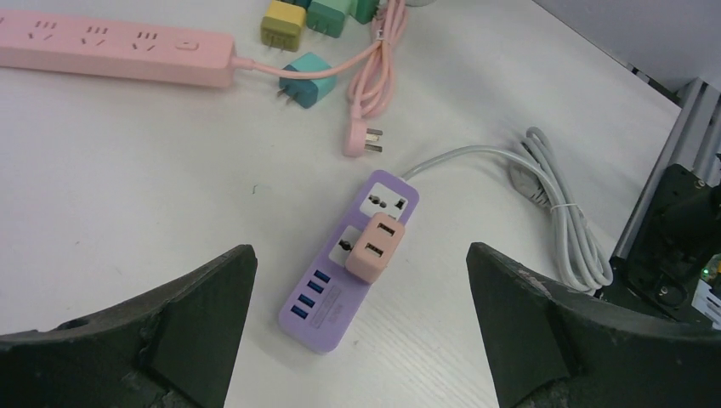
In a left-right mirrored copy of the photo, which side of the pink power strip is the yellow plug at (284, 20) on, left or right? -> Left
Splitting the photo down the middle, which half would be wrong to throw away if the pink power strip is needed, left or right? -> Left
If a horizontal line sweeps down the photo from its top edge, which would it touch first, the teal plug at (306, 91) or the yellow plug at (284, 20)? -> The yellow plug
